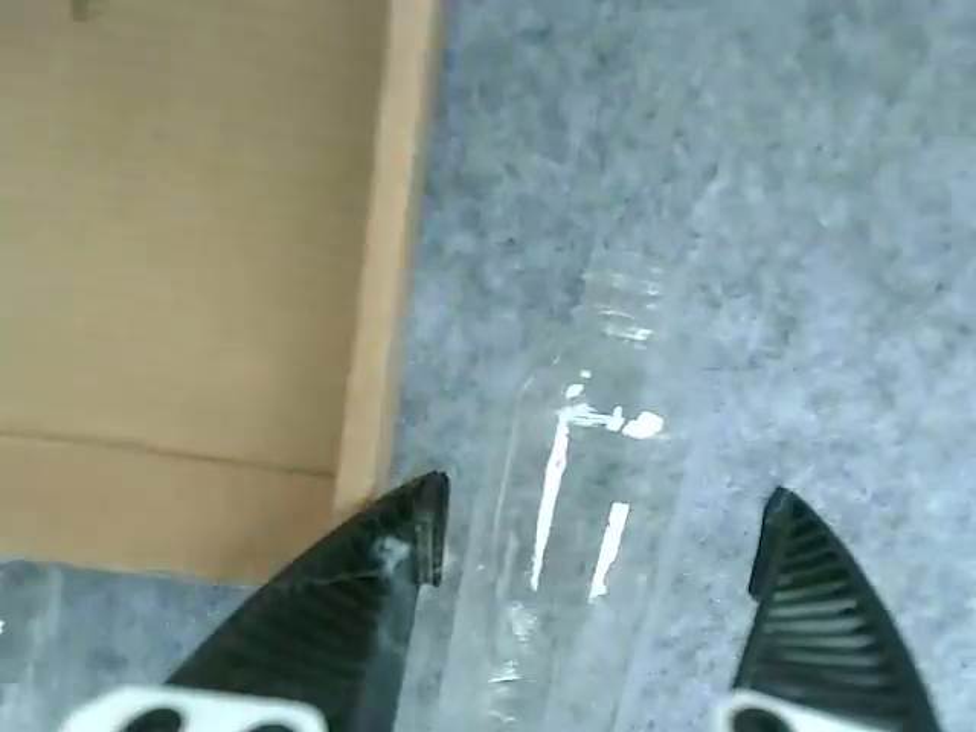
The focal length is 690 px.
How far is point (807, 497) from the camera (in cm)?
15.7
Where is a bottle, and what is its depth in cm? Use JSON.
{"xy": [565, 578], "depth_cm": 16.5}
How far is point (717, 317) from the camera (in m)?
0.146
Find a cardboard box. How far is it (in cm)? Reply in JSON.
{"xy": [211, 168], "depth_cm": 13.9}
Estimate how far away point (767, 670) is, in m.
0.082
